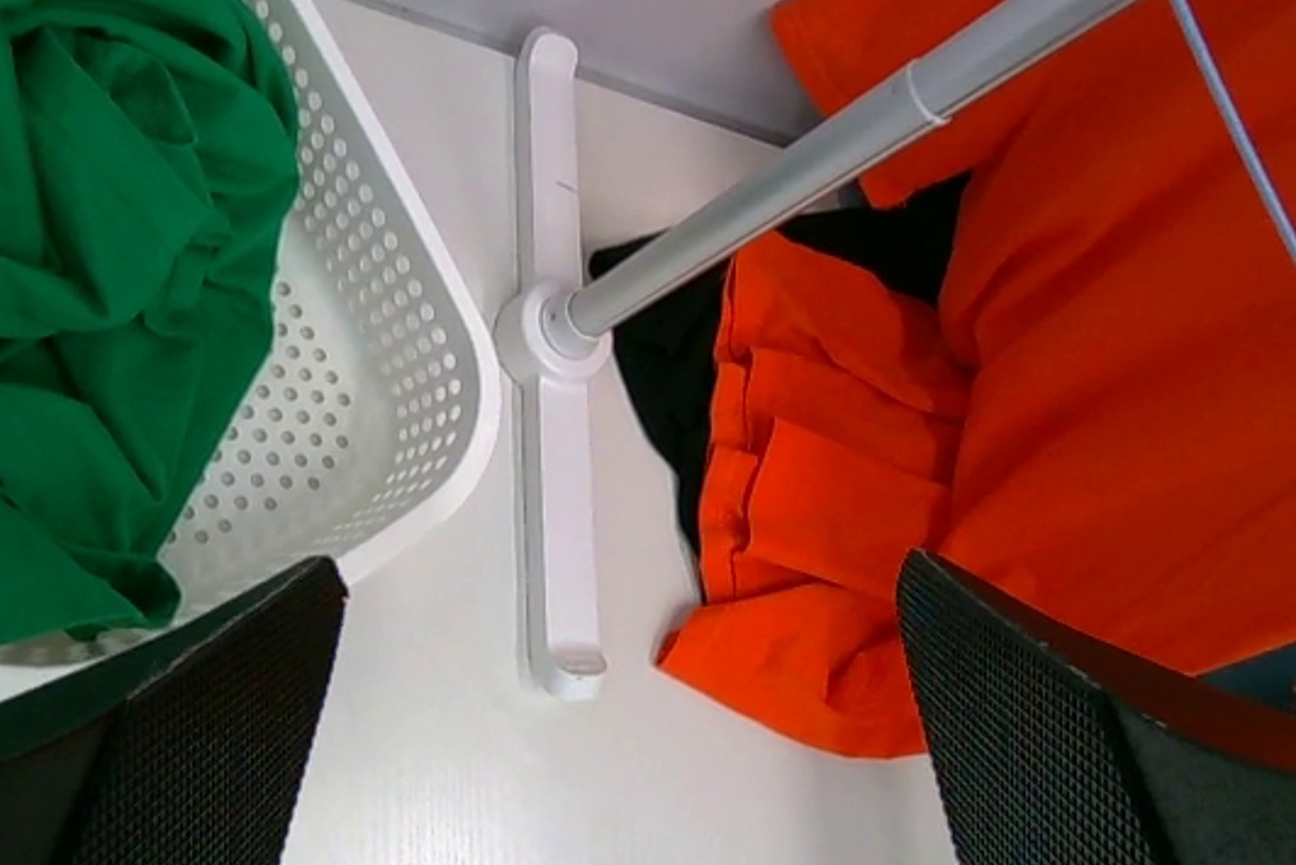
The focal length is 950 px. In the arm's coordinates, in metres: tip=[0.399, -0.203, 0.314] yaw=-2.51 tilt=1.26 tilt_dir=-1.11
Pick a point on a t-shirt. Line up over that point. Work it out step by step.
T-shirt: pixel (1107, 408)
Where the gripper would land: (273, 714)
Gap right in the image ≈ 0.369 m
Gap up in the image ≈ 0.157 m
Image right, in the arm's axes = (cos(yaw), sin(yaw)) = (cos(-2.51), sin(-2.51)) = (-0.807, -0.590)
Image up, in the arm's axes = (-sin(yaw), cos(yaw)) = (0.590, -0.807)
Move = gap right * image right + gap up * image up = 0.369 * (-0.807, -0.590) + 0.157 * (0.590, -0.807) = (-0.205, -0.344) m
New position = tip + move = (0.399, -0.203) + (-0.205, -0.344) = (0.194, -0.547) m
Length of the move = sqrt((-0.205)^2 + (-0.344)^2) = 0.400 m
Already lined up (within 0.02 m)? 0.400 >= 0.02, so no
